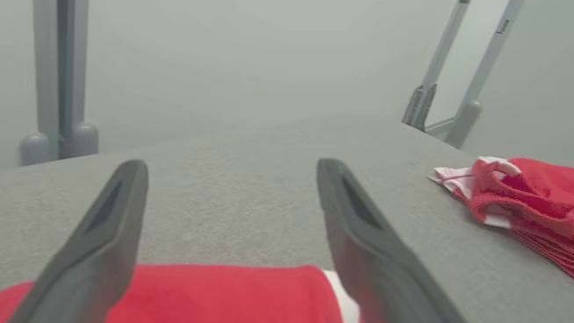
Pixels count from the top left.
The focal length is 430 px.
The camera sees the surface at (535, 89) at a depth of 1.05 metres.
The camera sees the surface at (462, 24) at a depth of 1.17 metres.
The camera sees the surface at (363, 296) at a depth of 0.08 metres.
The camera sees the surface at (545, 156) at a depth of 1.06 metres.
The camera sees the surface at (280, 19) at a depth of 0.78 metres.
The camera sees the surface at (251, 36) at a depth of 0.76 metres.
